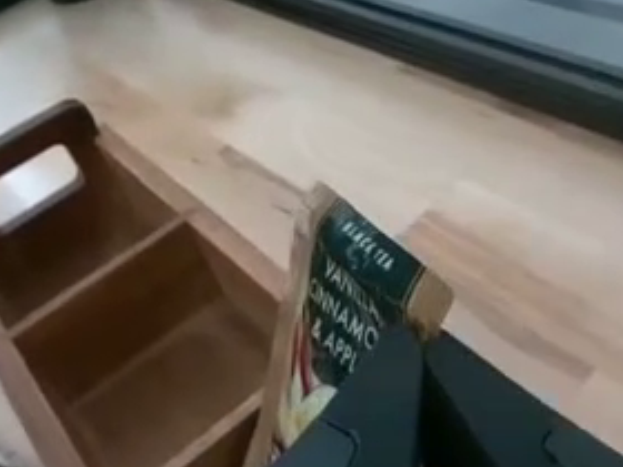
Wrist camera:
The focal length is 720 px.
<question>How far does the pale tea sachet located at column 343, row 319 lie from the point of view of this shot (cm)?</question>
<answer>I'd say 12.6 centimetres.</answer>
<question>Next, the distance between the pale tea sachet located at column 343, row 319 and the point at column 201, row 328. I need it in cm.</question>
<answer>About 13.9 centimetres, straight-line.</answer>
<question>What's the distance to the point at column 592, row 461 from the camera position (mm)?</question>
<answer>It's roughly 65 millimetres from the lens.</answer>
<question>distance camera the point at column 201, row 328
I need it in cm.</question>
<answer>Close to 25.7 centimetres.</answer>
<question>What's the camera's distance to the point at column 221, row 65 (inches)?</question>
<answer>I'd say 16.3 inches.</answer>
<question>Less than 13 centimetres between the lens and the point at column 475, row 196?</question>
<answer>nope</answer>
